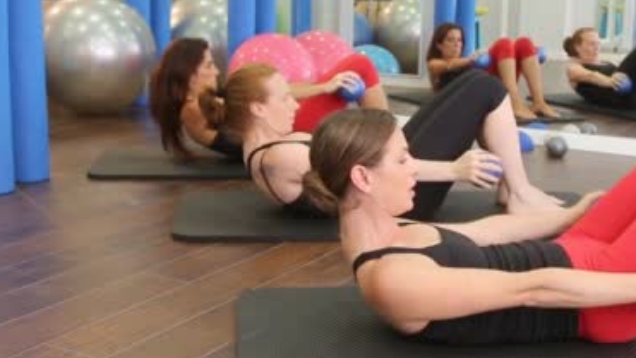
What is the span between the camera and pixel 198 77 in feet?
14.4

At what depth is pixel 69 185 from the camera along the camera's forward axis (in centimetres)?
424

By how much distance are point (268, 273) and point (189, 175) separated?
150cm

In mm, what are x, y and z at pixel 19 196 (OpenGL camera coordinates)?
(-1213, -69, -4054)

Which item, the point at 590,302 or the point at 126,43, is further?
the point at 126,43

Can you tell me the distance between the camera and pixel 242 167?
15.3 feet

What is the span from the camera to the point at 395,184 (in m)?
2.01

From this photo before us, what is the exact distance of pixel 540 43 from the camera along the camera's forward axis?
5408 millimetres

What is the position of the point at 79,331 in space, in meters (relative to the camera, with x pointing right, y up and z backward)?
(-0.60, -0.38, -2.49)

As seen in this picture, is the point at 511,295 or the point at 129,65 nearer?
the point at 511,295

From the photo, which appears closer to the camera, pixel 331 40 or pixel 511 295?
pixel 511 295

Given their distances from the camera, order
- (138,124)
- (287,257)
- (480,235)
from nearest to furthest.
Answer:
(480,235), (287,257), (138,124)

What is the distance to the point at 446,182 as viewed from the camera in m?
3.21

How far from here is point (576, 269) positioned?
6.72 ft

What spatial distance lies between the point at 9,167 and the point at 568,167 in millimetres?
2665

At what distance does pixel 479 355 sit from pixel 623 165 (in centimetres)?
303

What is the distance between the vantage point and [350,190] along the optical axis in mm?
2054

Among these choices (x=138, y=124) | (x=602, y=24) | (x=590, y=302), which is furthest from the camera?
(x=138, y=124)

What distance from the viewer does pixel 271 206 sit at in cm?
381

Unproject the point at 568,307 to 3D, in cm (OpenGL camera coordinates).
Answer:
(53, -27, -202)

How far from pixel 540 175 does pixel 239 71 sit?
74.9 inches

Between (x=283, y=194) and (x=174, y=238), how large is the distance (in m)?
0.42

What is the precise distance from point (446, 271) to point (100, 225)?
74.6 inches
